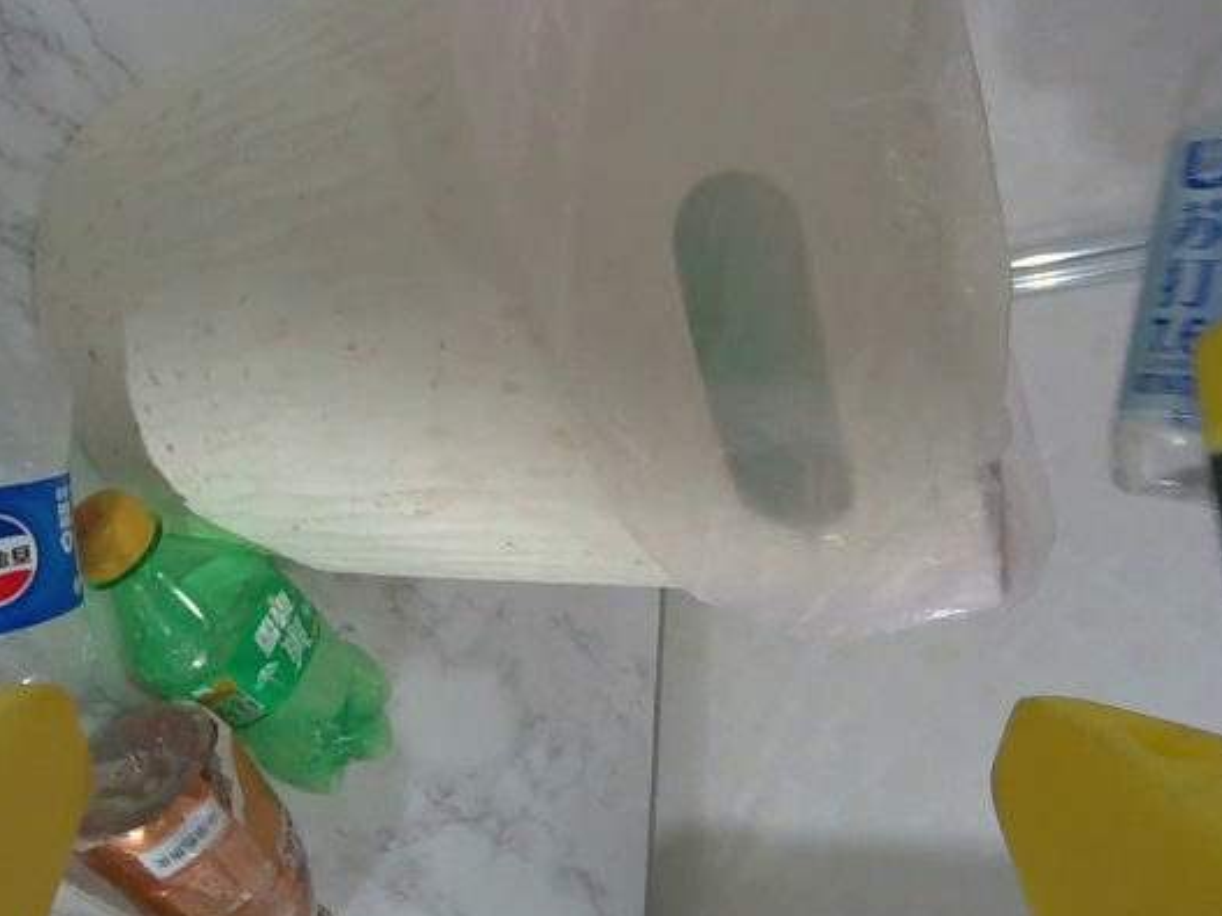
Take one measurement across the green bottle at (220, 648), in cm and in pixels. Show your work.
Actual size ~ 5.6 cm
Opposite edges: (192, 699), (270, 560)
Apparent size = sqrt((270 - 192)**2 + (699 - 560)**2) = 159 px
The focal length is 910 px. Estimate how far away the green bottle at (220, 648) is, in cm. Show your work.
Depth = focal length * actual size / apparent size = 910 * 5.6 / 159 = 32.1 cm
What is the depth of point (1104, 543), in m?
0.726
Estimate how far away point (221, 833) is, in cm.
30.0
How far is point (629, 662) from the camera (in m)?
0.756
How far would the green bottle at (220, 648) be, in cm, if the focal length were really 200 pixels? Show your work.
Depth = focal length * actual size / apparent size = 200 * 5.6 / 159 = 7.0 cm
